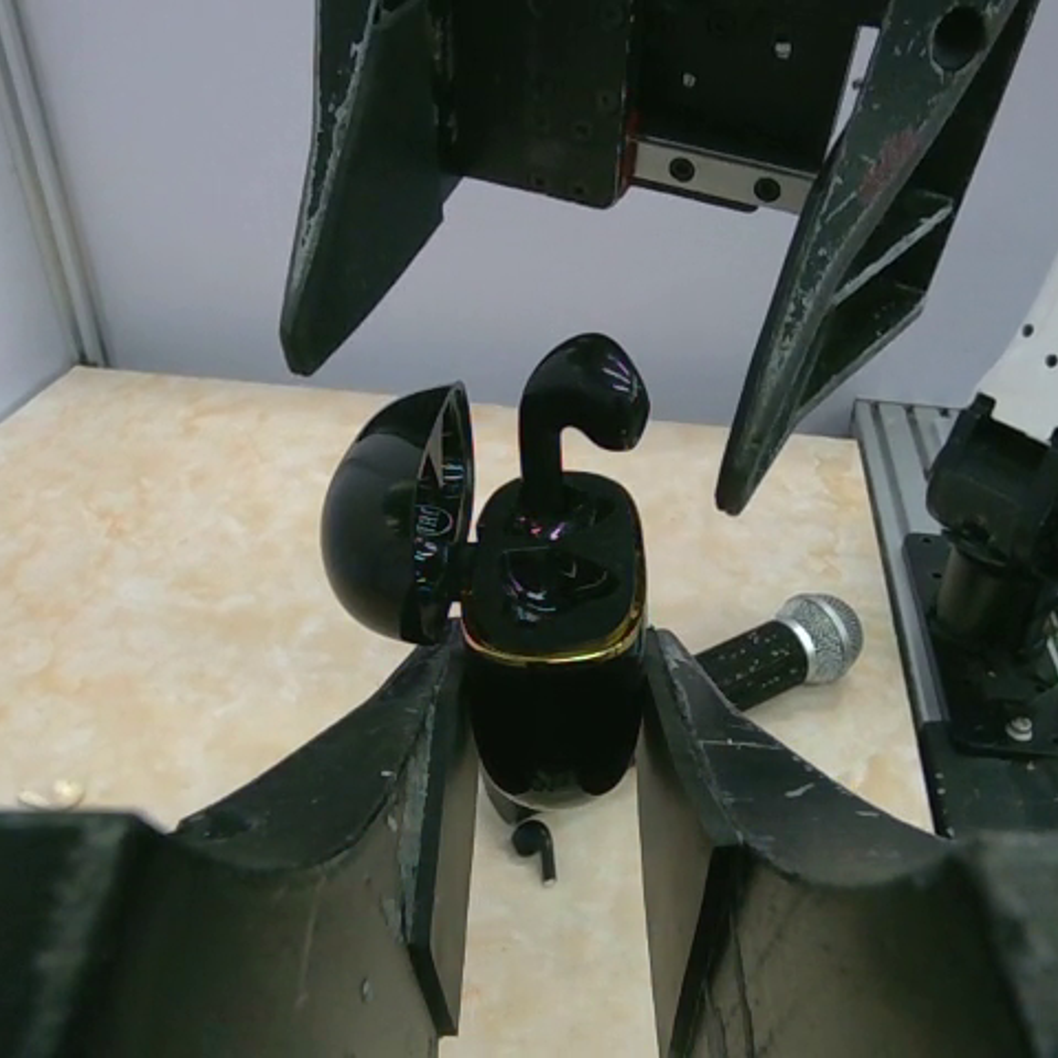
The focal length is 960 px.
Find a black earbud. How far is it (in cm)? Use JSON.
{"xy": [587, 391], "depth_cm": 13.0}
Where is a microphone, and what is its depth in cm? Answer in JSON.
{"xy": [801, 649], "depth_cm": 51.9}
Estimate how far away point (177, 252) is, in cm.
86.9
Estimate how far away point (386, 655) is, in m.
0.567
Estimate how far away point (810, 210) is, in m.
0.155
